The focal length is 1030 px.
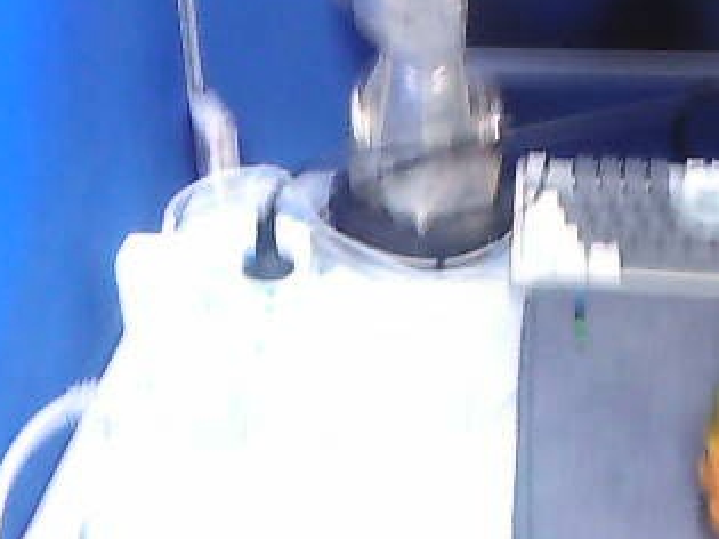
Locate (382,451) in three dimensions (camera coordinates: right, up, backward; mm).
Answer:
(12, -95, -554)

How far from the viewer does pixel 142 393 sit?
0.600 meters

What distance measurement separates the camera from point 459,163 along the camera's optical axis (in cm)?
76.8

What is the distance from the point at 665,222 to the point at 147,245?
0.377 metres

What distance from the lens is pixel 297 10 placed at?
2.695 feet

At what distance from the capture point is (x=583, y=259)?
0.739m

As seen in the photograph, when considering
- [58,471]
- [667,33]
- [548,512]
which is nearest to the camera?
[548,512]

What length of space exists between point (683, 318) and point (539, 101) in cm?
23.9

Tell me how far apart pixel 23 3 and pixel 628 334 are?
41.9 centimetres

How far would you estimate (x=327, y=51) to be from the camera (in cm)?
83.8

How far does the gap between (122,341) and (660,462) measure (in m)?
0.336

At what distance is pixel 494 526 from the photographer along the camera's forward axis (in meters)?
0.574

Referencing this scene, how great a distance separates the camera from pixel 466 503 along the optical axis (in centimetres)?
52.7

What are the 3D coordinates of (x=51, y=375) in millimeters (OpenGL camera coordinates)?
(-177, -60, -610)

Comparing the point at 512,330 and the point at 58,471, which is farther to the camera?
the point at 512,330

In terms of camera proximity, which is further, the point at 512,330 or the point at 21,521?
the point at 512,330

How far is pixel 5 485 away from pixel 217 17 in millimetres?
434

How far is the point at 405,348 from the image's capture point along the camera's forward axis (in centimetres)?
70.8

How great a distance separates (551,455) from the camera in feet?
1.928

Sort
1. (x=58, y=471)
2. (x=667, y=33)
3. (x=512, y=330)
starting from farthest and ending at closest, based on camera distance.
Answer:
1. (x=512, y=330)
2. (x=667, y=33)
3. (x=58, y=471)

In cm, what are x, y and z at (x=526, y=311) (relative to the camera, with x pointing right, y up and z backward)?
(11.4, -2.9, -70.5)

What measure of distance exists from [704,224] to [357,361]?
301 millimetres

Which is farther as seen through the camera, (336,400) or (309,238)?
(309,238)
